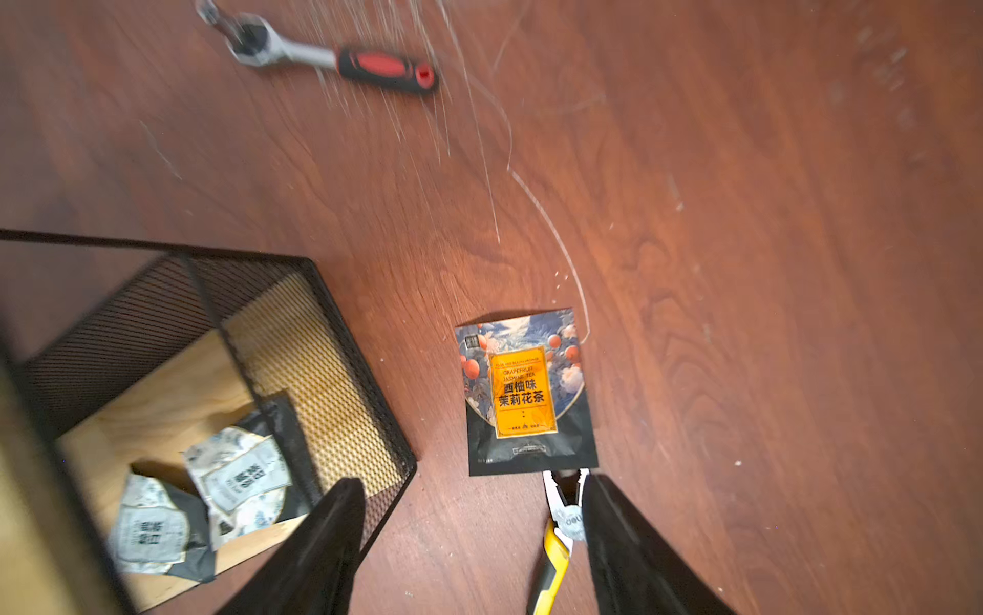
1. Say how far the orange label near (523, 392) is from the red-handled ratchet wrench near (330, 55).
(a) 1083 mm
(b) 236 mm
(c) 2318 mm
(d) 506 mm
(b)
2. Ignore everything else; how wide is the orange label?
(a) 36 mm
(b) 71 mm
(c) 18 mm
(a)
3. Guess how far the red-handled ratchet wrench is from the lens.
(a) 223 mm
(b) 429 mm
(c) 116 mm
(a)
